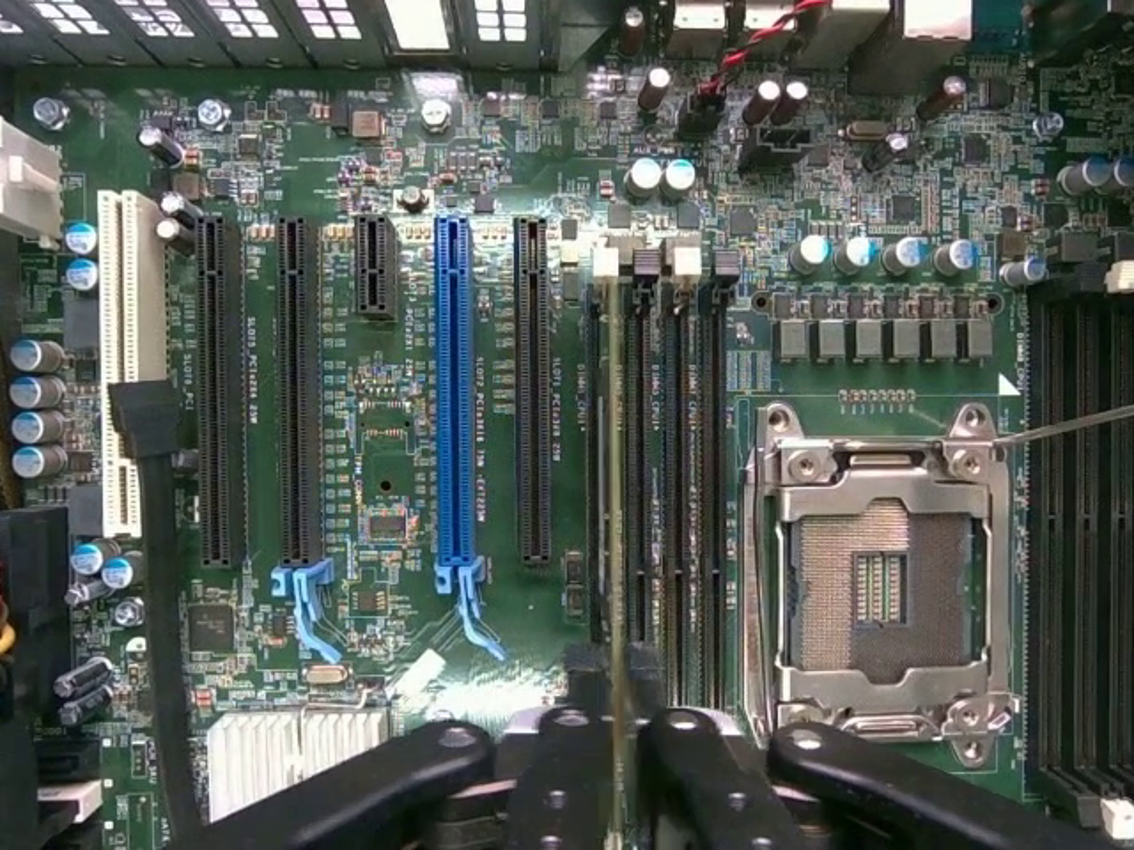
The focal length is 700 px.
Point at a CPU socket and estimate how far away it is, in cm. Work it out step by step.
Position in the image: (876, 548)
Endpoints: (745, 586), (1009, 586)
Span in pixels = 1009 − 745 = 264 px
Real span ≈ 7.6 cm
Distance = focal length × real span ÷ span in pixels = 700 × 7.6 ÷ 264 = 20.2 cm
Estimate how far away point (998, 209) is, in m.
0.20
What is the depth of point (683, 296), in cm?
18.1
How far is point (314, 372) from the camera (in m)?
0.18
